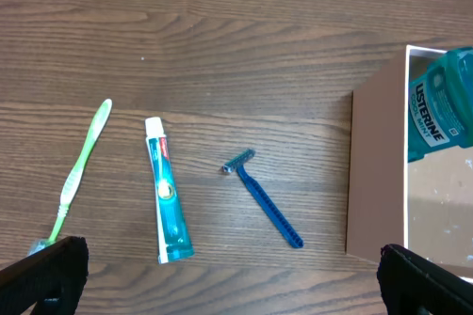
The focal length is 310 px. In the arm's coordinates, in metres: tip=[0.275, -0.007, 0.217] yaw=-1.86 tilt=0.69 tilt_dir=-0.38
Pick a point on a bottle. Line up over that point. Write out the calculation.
Bottle: at (464, 94)
Going straight down, the gripper lands at: (214, 229)
Gap right in the image ≈ 0.176 m
Gap up in the image ≈ 0.098 m
Image right, in the arm's axes = (cos(yaw), sin(yaw)) = (cos(-1.86), sin(-1.86)) = (-0.285, -0.958)
Image up, in the arm's axes = (-sin(yaw), cos(yaw)) = (0.958, -0.285)
Move = gap right × image right + gap up × image up = 0.176 × (-0.285, -0.958) + 0.098 × (0.958, -0.285) = (0.044, -0.197) m
Goal = tip + move = (0.275, -0.007) + (0.044, -0.197) = (0.319, -0.204) m
Distance to move = √(0.044² + (-0.197)²) = 0.202 m
Lined up to begin with (within 0.02 m)? 0.202 ≥ 0.02, so no
